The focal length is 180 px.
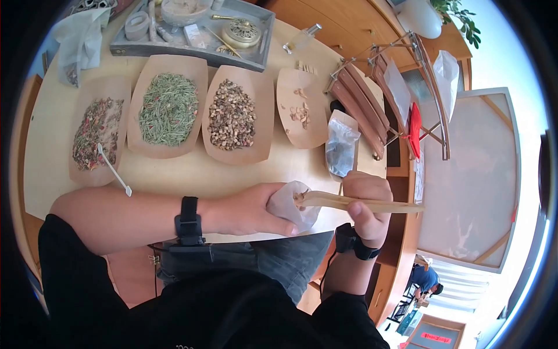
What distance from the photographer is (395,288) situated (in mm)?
706

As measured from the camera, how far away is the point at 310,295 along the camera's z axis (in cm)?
48.7

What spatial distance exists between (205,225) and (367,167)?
0.49 meters

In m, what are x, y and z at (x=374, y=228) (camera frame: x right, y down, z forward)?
(0.121, 0.070, 0.202)

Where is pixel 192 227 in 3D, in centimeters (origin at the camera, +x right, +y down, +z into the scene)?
(-11.4, 6.9, 20.4)

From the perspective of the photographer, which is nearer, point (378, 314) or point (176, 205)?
point (176, 205)

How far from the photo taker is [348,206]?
0.20 m

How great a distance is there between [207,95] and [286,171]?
0.678ft

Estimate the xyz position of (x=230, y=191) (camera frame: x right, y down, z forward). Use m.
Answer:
(-0.085, 0.028, 0.289)

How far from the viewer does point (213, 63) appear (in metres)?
0.25

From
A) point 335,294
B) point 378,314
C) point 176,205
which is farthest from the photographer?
point 378,314

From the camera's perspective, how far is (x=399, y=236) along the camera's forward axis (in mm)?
675

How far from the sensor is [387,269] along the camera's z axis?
0.73 metres

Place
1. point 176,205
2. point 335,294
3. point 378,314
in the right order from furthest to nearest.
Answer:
point 378,314 → point 335,294 → point 176,205

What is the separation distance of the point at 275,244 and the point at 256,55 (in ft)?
1.75

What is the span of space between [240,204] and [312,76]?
1.109ft

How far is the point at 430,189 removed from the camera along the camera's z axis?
83.4 cm

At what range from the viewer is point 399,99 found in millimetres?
301

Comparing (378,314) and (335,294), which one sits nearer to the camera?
(335,294)

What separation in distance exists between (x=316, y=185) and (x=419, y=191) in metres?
0.72

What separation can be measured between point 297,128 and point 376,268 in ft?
2.92

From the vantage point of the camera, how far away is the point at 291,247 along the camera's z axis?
563 millimetres
